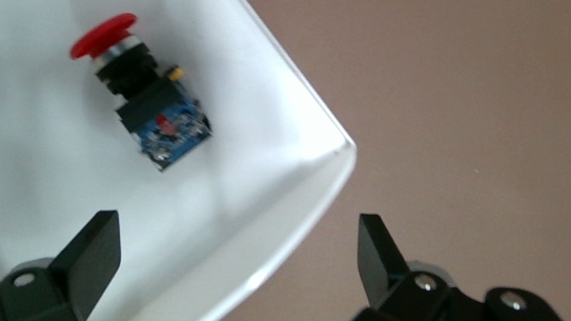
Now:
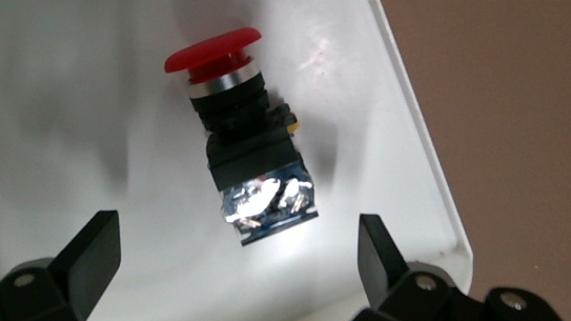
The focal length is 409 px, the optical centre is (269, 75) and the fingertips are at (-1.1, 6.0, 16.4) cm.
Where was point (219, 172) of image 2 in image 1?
[127, 121]
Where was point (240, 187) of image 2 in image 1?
[145, 129]
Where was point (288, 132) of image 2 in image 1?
[169, 78]
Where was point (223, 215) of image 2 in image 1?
[140, 153]
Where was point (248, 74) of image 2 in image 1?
[132, 44]
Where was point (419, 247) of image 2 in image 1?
[314, 150]
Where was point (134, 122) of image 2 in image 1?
[67, 108]
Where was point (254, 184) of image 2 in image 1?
[155, 124]
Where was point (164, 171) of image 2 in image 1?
[99, 140]
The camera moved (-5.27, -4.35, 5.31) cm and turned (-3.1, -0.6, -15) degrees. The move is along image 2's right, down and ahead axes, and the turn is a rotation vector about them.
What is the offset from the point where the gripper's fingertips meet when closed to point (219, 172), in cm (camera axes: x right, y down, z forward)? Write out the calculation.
In image 1: (127, 121)
Lens distortion: small
Without the rotation = (127, 121) rotated by (3.1, 0.6, 15) degrees = (128, 61)
Disparity in y = 61 - 172 = -111 px
Pixels from centre = 61 - 75 = -14 px
Depth = (focal length * move down - pixels from centre * move ahead) / disparity = (409 * (-4.35) - (-14) * 5.31) / (-111) = (-1779.15 - (-74.34)) / (-111) = -1704.81 / (-111) = 15.4 cm
Right of the camera = (x - centre x) * depth / focal length = (219 - 269) * 15.4 / 409 = -1.9 cm
Down from the camera = (y - centre y) * depth / focal length = (172 - 75) * 15.4 / 409 = 3.7 cm
Offset = (right, down, depth) - fingertips = (-1.9, 3.7, 15.4) - (-1.1, 6.0, 16.4) = (-0.8, -2.3, -1.0) cm
Between the fingers? no
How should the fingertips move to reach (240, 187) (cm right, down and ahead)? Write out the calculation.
In image 1: (145, 129)
Lens distortion: small
Without the rotation = (145, 129) rotated by (3.1, 0.6, 15) degrees = (143, 74)
Disparity in y = 74 - 187 = -113 px
Pixels from centre = 74 - 75 = -1 px
Depth = (focal length * move down - pixels from centre * move ahead) / disparity = (409 * (-4.35) - (-1) * 5.31) / (-113) = (-1779.15 - (-5.31)) / (-113) = -1773.84 / (-113) = 15.7 cm
Right of the camera = (x - centre x) * depth / focal length = (240 - 269) * 15.7 / 409 = -1.1 cm
Down from the camera = (y - centre y) * depth / focal length = (187 - 75) * 15.7 / 409 = 4.3 cm
Offset = (right, down, depth) - fingertips = (-1.1, 4.3, 15.7) - (-1.1, 6.0, 16.4) = (0.0, -1.7, -0.7) cm
Between the fingers? maybe
